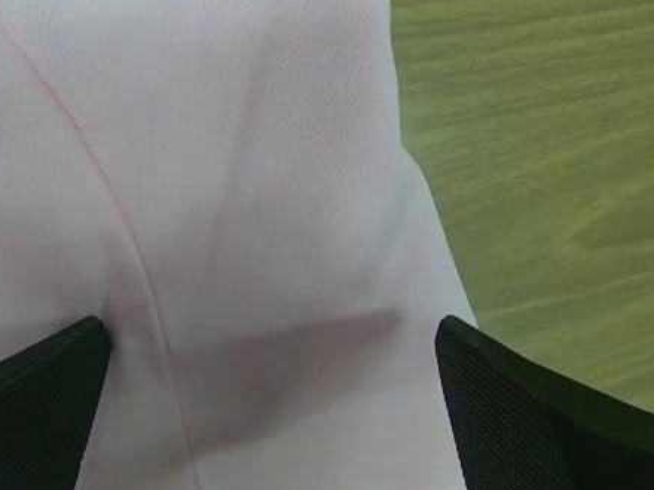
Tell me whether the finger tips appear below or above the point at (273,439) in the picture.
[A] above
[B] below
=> [A] above
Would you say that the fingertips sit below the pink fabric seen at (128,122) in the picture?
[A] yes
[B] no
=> [A] yes
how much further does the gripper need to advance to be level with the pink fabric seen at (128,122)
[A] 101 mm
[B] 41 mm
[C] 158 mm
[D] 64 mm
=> [B] 41 mm
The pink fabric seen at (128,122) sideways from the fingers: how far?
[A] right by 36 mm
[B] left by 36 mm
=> [B] left by 36 mm
